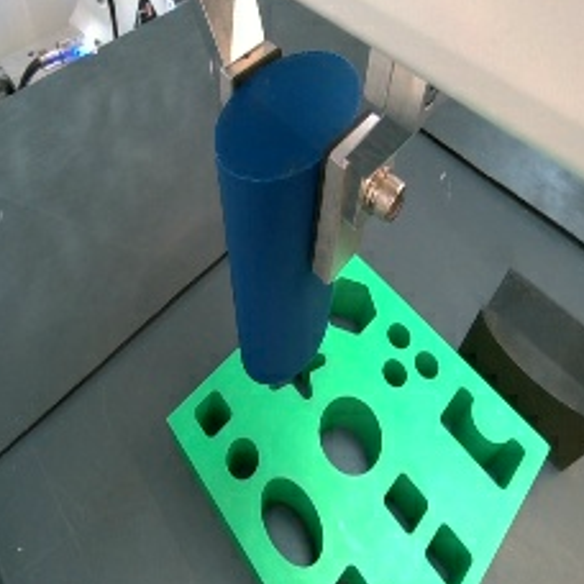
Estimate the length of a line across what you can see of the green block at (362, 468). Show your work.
Real span: about 22.8 cm
Edges: (257, 574), (467, 364)
Span in the image = sqrt((467 - 257)^2 + (574 - 364)^2) = 297 px
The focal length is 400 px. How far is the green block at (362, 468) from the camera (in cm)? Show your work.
Distance = focal length * real span / span in the image = 400 * 22.8 / 297 = 30.7 cm
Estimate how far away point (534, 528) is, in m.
0.35
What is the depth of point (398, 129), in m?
0.11
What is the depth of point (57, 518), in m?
0.35
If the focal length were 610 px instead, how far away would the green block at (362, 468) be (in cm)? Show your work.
Distance = focal length * real span / span in the image = 610 * 22.8 / 297 = 46.8 cm
